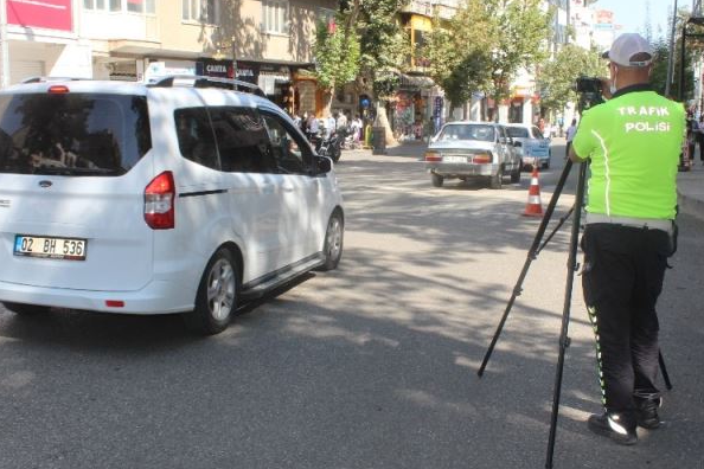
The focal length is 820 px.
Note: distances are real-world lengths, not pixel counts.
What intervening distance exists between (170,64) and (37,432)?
28.5 meters

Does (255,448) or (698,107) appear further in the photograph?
(698,107)

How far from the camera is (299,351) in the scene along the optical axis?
19.4ft

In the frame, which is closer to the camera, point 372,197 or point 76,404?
point 76,404

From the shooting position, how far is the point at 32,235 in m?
5.75

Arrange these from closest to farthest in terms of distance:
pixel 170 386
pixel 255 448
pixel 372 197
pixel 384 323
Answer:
pixel 255 448 < pixel 170 386 < pixel 384 323 < pixel 372 197

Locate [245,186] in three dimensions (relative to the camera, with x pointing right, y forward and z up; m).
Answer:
(-0.84, 6.49, 0.38)

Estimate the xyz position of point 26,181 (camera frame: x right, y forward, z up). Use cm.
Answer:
(-227, 577, 37)

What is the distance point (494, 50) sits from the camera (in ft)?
166

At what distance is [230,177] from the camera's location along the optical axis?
630 cm

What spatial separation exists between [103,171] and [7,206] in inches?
30.7

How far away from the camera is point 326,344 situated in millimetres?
6093

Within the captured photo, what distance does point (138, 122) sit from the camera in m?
5.65

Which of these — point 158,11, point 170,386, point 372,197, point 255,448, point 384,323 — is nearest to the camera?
point 255,448

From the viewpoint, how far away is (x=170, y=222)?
18.4 ft

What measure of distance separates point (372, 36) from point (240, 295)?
34128 millimetres

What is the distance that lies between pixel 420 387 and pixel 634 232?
5.68 ft

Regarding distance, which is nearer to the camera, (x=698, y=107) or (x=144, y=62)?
(x=144, y=62)

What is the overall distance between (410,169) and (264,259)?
19.6m

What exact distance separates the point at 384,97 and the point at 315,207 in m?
34.4

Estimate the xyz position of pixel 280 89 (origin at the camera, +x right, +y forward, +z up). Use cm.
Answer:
(-346, 3945, 701)

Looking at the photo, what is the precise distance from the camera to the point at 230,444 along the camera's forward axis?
424 cm

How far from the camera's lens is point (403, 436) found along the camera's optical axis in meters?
4.35
